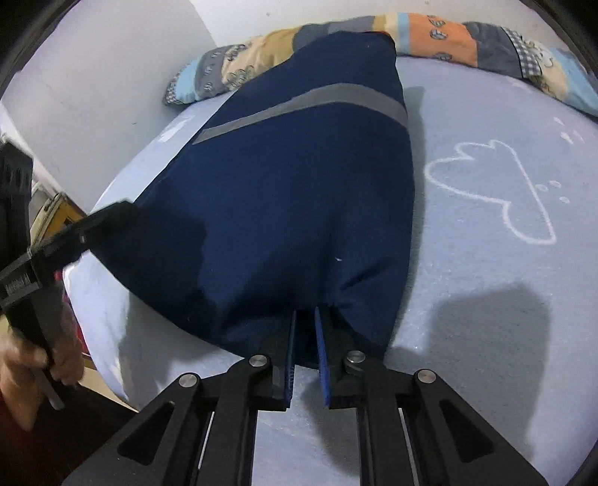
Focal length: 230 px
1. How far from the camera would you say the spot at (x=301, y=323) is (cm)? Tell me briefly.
11.2 centimeters from the camera.
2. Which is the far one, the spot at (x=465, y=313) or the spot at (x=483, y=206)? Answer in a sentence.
The farther one is the spot at (x=483, y=206).
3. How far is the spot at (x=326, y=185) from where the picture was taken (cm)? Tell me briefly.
12.1 centimeters, roughly.
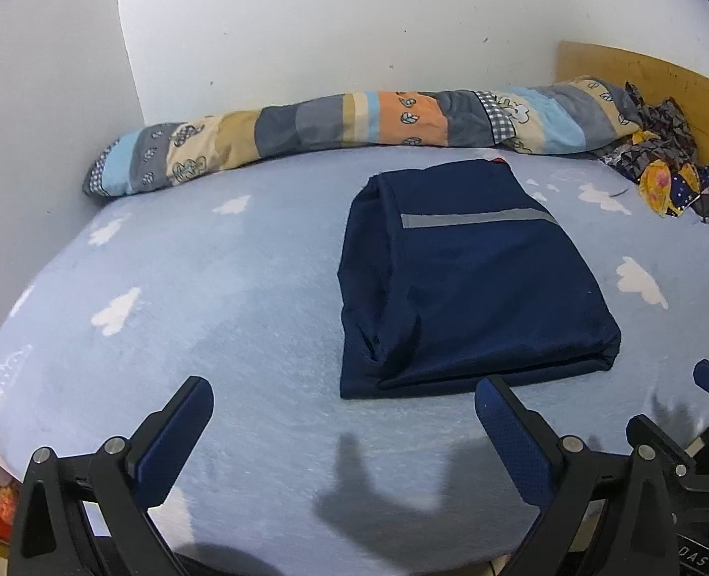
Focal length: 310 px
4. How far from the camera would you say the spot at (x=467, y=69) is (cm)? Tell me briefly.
102.4 centimeters from the camera.
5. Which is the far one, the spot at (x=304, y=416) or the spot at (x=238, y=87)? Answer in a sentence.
The farther one is the spot at (x=238, y=87).
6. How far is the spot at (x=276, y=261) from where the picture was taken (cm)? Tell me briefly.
39.2 centimeters, roughly.
